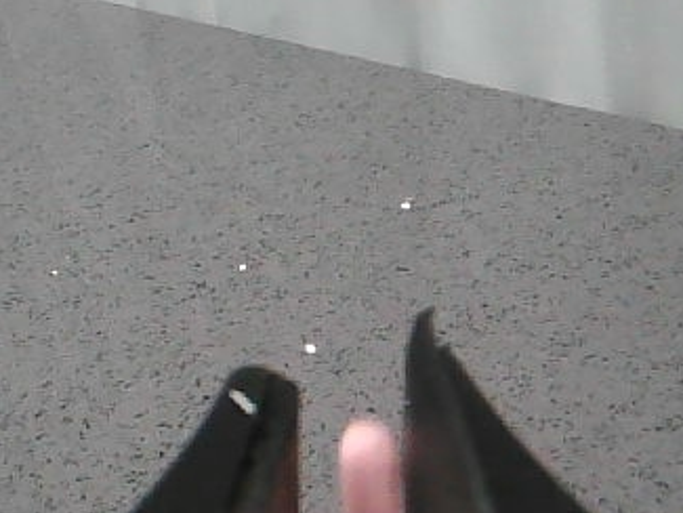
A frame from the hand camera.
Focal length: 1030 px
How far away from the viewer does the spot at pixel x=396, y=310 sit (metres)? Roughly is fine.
Around 0.49 metres.
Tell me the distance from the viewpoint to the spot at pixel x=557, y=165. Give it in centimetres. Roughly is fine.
I'd estimate 58 centimetres.
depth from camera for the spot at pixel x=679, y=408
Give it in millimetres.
About 427 millimetres.
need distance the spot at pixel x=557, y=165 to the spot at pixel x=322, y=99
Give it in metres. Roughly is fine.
Estimated: 0.17 metres.
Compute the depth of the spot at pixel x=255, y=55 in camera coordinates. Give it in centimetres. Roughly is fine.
Roughly 74 centimetres from the viewpoint.
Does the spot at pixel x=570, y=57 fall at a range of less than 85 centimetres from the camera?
Yes.
